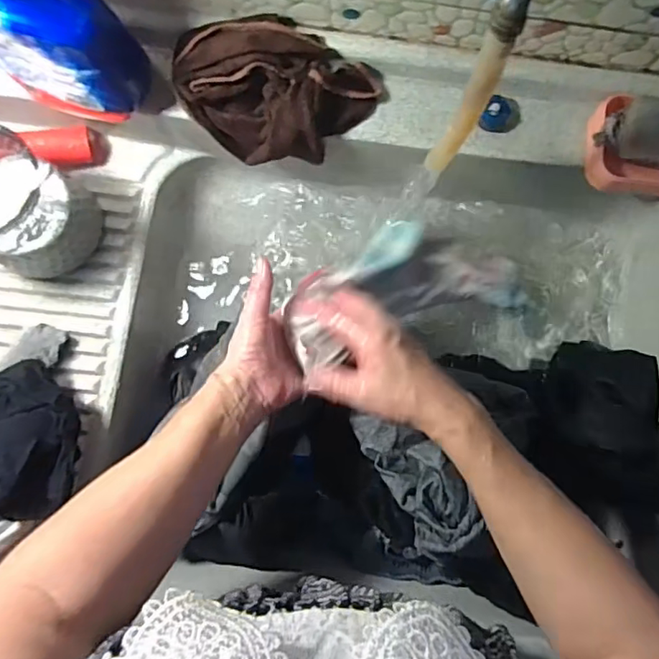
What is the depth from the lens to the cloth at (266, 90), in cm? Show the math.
Opposite edges: (174, 90), (387, 90)
True size across the line of sight ~ 20.2 cm
Size in pixels = 387 - 174 = 213 px
Focal length ~ 540 px
Depth = focal length * true size / size in pixels = 540 * 20.2 / 213 = 51.2 cm
